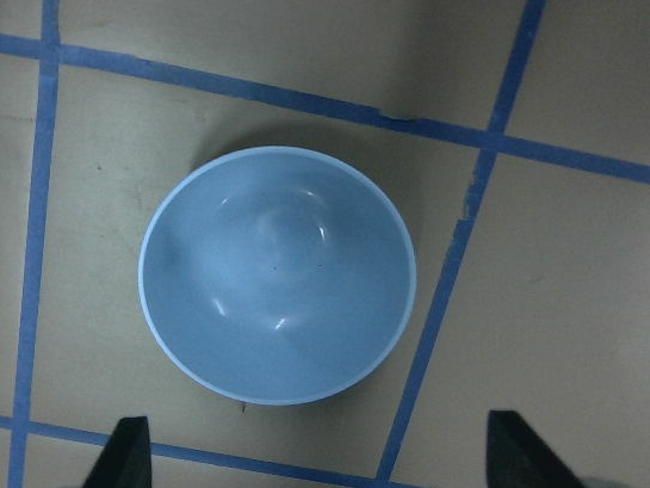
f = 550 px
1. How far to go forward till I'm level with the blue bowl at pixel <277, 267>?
About 6.4 in, forward only.
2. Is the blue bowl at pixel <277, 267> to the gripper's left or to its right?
From what I can see, left.
